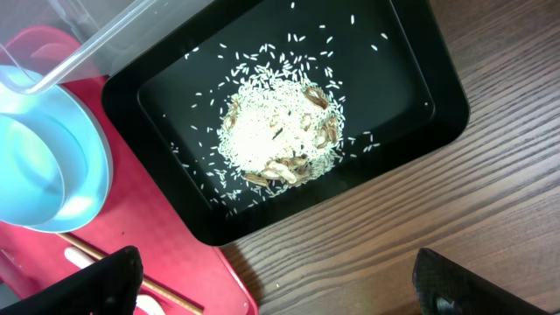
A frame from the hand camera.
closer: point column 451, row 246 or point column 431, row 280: point column 431, row 280
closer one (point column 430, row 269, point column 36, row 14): point column 430, row 269
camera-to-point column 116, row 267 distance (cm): 8
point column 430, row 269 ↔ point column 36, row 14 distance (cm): 37
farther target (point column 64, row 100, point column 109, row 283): point column 64, row 100
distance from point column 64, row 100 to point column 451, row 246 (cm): 43
